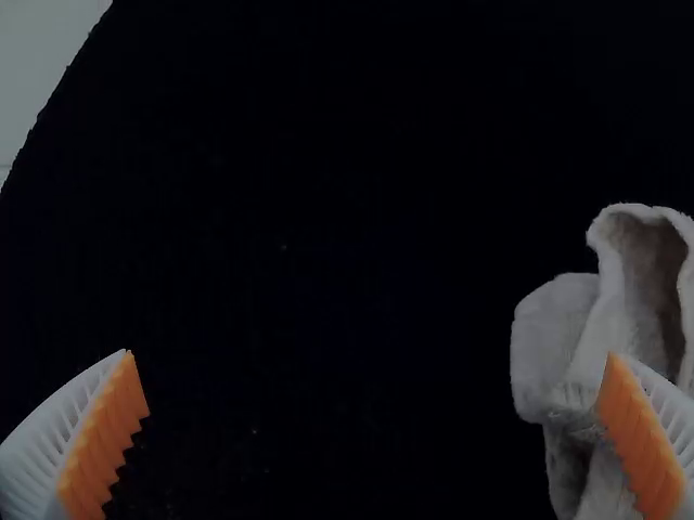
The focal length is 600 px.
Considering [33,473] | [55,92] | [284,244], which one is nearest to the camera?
[33,473]

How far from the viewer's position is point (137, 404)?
113 mm

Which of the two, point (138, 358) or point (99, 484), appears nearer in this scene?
point (99, 484)

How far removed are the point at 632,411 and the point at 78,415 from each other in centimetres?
9.8

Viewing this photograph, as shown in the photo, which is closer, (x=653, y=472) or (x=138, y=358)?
(x=653, y=472)

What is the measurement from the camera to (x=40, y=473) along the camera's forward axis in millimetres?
73

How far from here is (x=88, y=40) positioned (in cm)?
30.6

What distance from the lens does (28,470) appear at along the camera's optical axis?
2.84 inches

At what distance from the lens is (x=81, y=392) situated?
3.71 inches

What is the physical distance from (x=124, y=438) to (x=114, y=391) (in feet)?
0.040

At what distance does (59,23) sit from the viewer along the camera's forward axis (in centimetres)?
32.0

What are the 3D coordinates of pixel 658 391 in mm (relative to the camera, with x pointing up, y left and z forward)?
(-22, -50, 94)

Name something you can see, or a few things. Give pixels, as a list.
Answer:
- rumpled towel (560, 335)

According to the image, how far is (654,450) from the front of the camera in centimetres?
8.3

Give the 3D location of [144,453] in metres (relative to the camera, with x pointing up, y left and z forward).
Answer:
(-0.064, 0.081, 0.185)

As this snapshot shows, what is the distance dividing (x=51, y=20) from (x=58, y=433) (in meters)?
0.363

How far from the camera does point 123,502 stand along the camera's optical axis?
0.569ft
